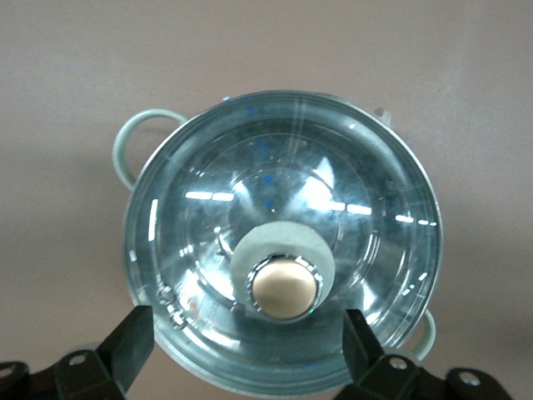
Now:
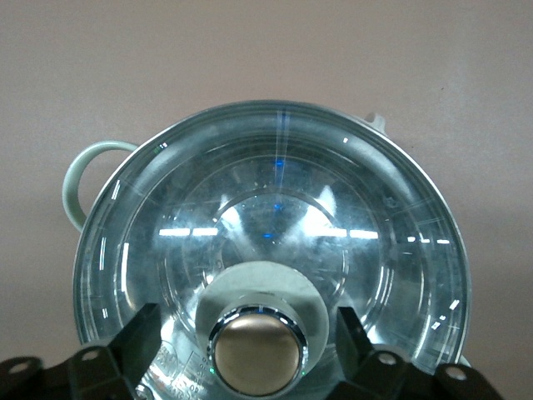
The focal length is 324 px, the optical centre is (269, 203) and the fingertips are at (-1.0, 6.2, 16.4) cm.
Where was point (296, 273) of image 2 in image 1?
[314, 233]
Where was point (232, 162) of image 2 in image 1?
[252, 138]
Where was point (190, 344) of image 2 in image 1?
[205, 289]
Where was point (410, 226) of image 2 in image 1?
[402, 205]
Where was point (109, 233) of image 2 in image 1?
[151, 195]
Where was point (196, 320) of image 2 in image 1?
[230, 264]
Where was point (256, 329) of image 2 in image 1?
[284, 270]
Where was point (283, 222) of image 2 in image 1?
[292, 194]
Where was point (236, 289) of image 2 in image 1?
[267, 242]
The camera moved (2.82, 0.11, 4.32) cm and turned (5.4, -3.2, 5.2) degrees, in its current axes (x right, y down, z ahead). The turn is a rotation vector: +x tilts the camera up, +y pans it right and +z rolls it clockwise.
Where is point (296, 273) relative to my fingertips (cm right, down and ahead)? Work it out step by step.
In image 1: (314, 233)
Lens distortion: small
Without the rotation = (314, 233) rotated by (-5.4, 3.2, -5.2) degrees = (337, 259)
Parallax in x = 337 - 296 = 41 px
Pixels from centre = 337 - 269 = 68 px
Depth = (focal length * move right - pixels from centre * move ahead) / parallax = (324 * 2.82 - 68 * 4.32) / 41 = (913.68 - 293.76) / 41 = 619.92 / 41 = 15.1 cm
Right of the camera = (x - centre x) * depth / focal length = (296 - 269) * 15.1 / 324 = 1.3 cm
Down from the camera = (y - centre y) * depth / focal length = (273 - 203) * 15.1 / 324 = 3.3 cm
Offset = (right, down, depth) - fingertips = (1.3, 3.3, 15.1) - (-1.0, 6.2, 16.4) = (2.3, -2.9, -1.3) cm
Between the fingers? no
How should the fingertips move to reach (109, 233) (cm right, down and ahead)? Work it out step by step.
In image 1: (151, 195)
Lens distortion: small
Without the rotation = (151, 195) rotated by (-5.4, 3.2, -5.2) degrees = (172, 235)
Parallax in x = 172 - 109 = 63 px
Pixels from centre = 172 - 269 = -97 px
Depth = (focal length * move right - pixels from centre * move ahead) / parallax = (324 * 2.82 - (-97) * 4.32) / 63 = (913.68 - (-419.04)) / 63 = 1332.72 / 63 = 21.2 cm
Right of the camera = (x - centre x) * depth / focal length = (109 - 269) * 21.2 / 324 = -10.5 cm
Down from the camera = (y - centre y) * depth / focal length = (233 - 203) * 21.2 / 324 = 2.0 cm
Offset = (right, down, depth) - fingertips = (-10.5, 2.0, 21.2) - (-1.0, 6.2, 16.4) = (-9.5, -4.2, 4.8) cm
Between the fingers? no
